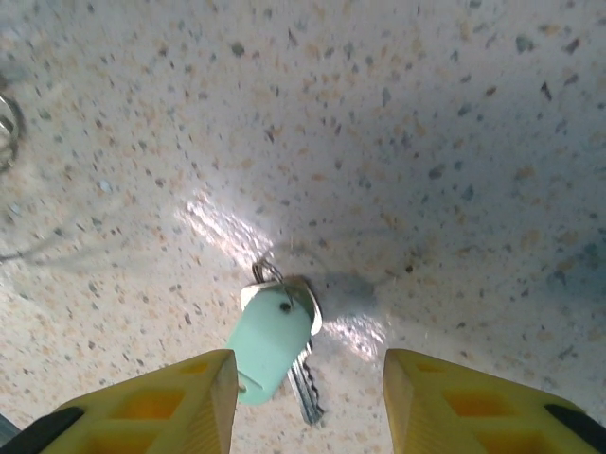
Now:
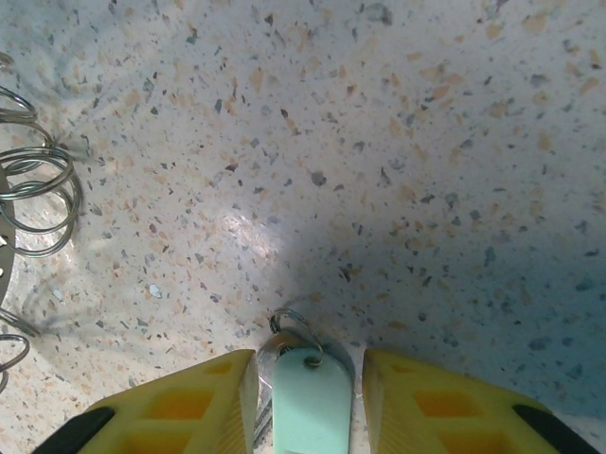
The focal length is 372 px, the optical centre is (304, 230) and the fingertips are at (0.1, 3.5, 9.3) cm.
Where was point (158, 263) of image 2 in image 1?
[106, 157]
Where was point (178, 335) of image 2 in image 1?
[130, 227]
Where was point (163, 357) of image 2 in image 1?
[118, 253]
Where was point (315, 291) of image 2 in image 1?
[246, 158]
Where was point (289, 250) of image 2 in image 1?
[220, 121]
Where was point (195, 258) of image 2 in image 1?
[139, 146]
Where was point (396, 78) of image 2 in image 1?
out of view
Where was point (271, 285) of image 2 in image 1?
[208, 159]
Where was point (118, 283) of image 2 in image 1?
[72, 185]
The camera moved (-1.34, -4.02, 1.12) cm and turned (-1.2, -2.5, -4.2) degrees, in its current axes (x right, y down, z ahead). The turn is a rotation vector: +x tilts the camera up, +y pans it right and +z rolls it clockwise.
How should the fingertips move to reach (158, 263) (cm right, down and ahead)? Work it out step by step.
In image 1: (106, 157)
Lens distortion: small
Without the rotation = (106, 157) rotated by (1.2, 2.5, 4.2) degrees = (131, 137)
Disparity in y = 137 - 263 = -126 px
Pixels from centre = 137 - 230 = -93 px
Depth = (focal length * move down - pixels from centre * move ahead) / disparity = (372 * (-4.02) - (-93) * 1.12) / (-126) = (-1495.44 - (-104.16)) / (-126) = -1391.28 / (-126) = 11.0 cm
Right of the camera = (x - centre x) * depth / focal length = (158 - 304) * 11.0 / 372 = -4.3 cm
Down from the camera = (y - centre y) * depth / focal length = (263 - 230) * 11.0 / 372 = 1.0 cm
From the fingertips = (right, down, depth) - fingertips = (-4.3, 1.0, 11.0) - (0.1, 3.5, 9.3) = (-4.4, -2.5, 1.7) cm
Between the fingers? no
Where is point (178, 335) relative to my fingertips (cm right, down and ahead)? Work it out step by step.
In image 1: (130, 227)
Lens distortion: small
Without the rotation = (130, 227) rotated by (1.2, 2.5, 4.2) degrees = (150, 207)
Disparity in y = 207 - 335 = -128 px
Pixels from centre = 207 - 230 = -23 px
Depth = (focal length * move down - pixels from centre * move ahead) / disparity = (372 * (-4.02) - (-23) * 1.12) / (-128) = (-1495.44 - (-25.76)) / (-128) = -1469.68 / (-128) = 11.5 cm
Right of the camera = (x - centre x) * depth / focal length = (178 - 304) * 11.5 / 372 = -3.9 cm
Down from the camera = (y - centre y) * depth / focal length = (335 - 230) * 11.5 / 372 = 3.2 cm
From the fingertips = (right, down, depth) - fingertips = (-3.9, 3.2, 11.5) - (0.1, 3.5, 9.3) = (-4.0, -0.3, 2.2) cm
Between the fingers? no
